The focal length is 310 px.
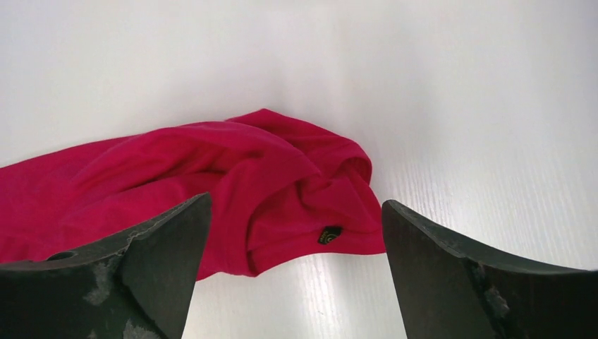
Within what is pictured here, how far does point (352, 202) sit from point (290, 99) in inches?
4.68

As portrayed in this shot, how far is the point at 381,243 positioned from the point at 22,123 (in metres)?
0.41

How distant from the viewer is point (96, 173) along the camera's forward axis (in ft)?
0.96

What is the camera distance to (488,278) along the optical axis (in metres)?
0.07

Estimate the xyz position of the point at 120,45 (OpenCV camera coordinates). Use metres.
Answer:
(-0.196, -0.135, 0.327)

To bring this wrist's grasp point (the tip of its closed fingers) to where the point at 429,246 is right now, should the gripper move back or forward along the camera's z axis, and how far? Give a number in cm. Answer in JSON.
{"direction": "back", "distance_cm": 5.5}

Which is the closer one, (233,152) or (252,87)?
(233,152)

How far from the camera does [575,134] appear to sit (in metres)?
0.26

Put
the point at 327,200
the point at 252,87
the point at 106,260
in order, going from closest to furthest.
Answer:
the point at 106,260, the point at 327,200, the point at 252,87

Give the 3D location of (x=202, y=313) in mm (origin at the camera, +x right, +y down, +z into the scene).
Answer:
(-95, 136, 290)

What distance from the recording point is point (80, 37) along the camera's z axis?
1.101 ft

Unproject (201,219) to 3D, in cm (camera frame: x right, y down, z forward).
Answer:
(-4.5, 2.2, 13.6)

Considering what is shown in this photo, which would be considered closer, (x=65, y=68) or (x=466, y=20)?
(x=466, y=20)

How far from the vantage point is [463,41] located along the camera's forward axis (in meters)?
0.27

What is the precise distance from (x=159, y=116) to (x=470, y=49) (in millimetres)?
306

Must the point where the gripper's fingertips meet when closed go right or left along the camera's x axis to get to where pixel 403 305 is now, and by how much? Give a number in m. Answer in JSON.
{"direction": "right", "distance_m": 0.043}

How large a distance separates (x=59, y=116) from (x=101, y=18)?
0.12m

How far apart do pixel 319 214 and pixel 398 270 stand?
12.7cm

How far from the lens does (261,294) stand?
28.3 cm

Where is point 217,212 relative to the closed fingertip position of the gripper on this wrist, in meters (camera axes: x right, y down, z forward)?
(-0.067, 0.019, 0.106)

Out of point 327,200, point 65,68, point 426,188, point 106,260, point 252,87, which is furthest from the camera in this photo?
point 65,68

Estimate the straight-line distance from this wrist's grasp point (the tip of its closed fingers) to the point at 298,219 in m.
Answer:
0.11

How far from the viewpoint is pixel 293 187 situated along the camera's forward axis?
243 mm

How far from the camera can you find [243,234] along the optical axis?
0.26 m

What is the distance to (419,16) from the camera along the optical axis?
28.1 cm

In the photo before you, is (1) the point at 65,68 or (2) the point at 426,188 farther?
(1) the point at 65,68

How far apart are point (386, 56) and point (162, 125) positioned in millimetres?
231
